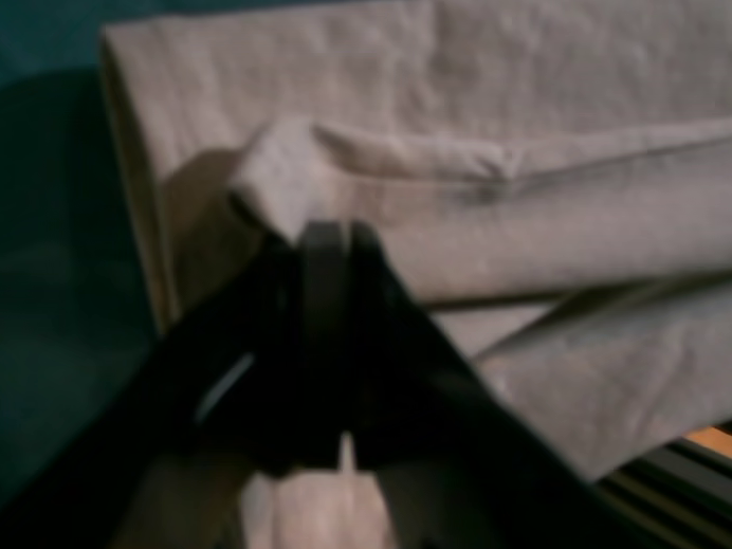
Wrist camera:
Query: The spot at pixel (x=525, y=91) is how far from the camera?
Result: It's about 167 millimeters away.
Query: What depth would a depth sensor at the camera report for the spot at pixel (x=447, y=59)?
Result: 157 millimeters from the camera.
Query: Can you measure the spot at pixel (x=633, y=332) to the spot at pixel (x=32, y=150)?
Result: It's about 185 millimeters.
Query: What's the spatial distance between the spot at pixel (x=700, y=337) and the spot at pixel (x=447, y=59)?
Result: Approximately 131 millimeters.
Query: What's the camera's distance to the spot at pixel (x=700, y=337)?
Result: 205 millimeters.
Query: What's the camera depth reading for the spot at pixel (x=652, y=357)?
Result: Looks like 197 millimeters.
